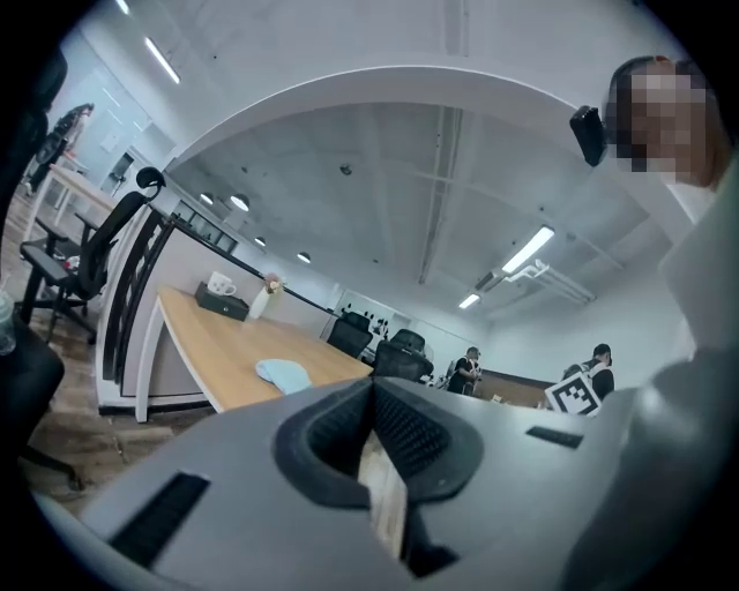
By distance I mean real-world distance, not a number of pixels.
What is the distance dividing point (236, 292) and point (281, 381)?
70.9 cm

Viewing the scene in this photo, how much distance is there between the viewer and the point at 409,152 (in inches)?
82.57

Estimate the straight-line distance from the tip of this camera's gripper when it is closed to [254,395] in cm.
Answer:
38.6

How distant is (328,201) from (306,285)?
9.014 ft

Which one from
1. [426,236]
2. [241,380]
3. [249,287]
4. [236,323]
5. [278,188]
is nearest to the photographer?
[241,380]

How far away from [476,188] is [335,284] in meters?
4.466

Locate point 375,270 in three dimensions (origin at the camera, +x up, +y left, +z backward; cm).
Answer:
(80.6, -19.5, -557.0)

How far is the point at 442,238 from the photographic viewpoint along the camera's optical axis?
3308mm

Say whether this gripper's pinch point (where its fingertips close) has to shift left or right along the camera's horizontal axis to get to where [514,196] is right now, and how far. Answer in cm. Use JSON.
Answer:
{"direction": "right", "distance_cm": 198.8}

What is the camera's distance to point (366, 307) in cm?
526.2

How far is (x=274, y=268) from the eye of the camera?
549.7 cm

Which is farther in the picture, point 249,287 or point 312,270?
point 312,270

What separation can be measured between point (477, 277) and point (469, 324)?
1835 millimetres

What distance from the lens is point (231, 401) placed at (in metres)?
0.258

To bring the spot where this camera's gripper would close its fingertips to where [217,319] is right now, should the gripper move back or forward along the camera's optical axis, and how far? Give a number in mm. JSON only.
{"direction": "forward", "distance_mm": 467}

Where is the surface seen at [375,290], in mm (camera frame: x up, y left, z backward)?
(164, -189, -5421)

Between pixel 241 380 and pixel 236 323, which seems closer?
pixel 241 380

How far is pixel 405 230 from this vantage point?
367.0 cm

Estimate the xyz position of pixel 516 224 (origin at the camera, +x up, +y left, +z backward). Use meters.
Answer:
(1.144, -2.357, -2.187)

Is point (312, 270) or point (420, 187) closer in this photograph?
point (420, 187)

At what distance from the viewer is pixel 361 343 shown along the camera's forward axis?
1984 mm

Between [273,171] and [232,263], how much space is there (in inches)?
160.13

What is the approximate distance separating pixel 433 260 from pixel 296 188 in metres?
3.828

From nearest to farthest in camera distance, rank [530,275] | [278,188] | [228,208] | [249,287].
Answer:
[249,287]
[530,275]
[278,188]
[228,208]

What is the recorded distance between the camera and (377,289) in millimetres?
5426

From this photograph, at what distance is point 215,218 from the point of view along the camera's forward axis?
14.327 ft

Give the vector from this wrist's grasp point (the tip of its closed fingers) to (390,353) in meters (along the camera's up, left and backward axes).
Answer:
(-0.480, -0.184, -1.425)
